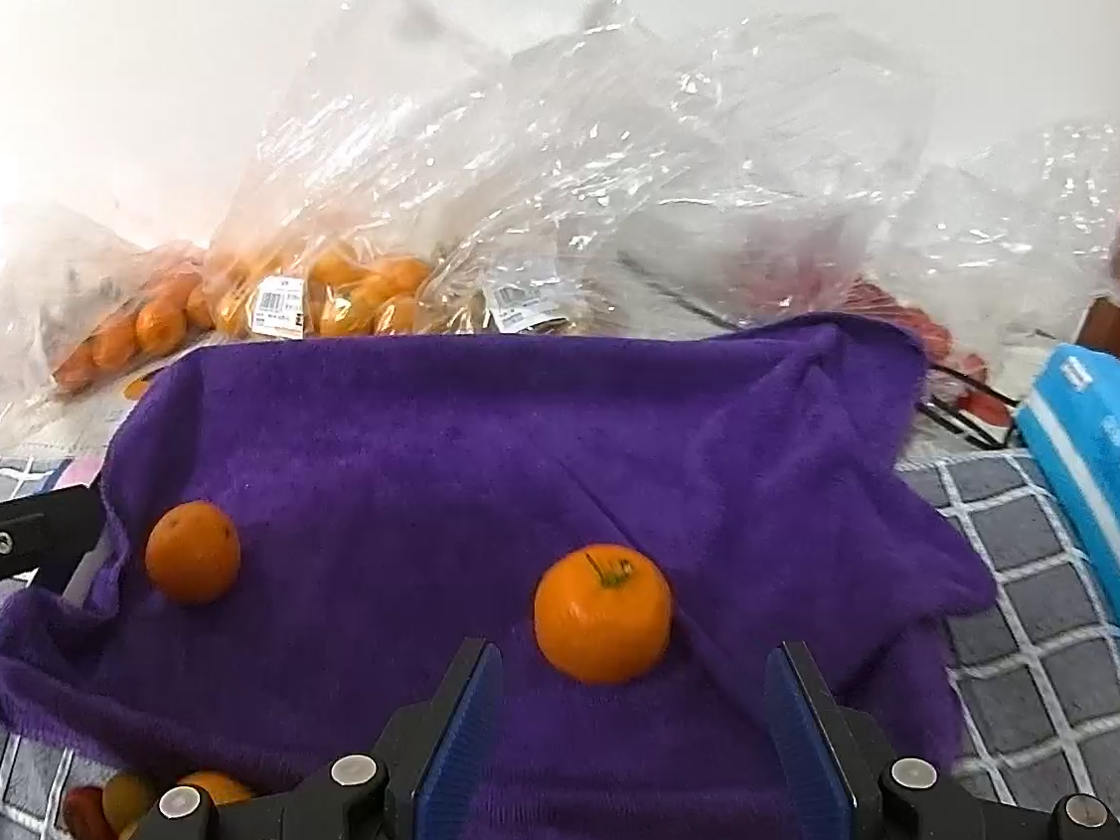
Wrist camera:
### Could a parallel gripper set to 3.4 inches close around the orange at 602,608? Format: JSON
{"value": true}

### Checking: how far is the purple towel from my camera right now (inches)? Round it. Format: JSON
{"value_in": 10}

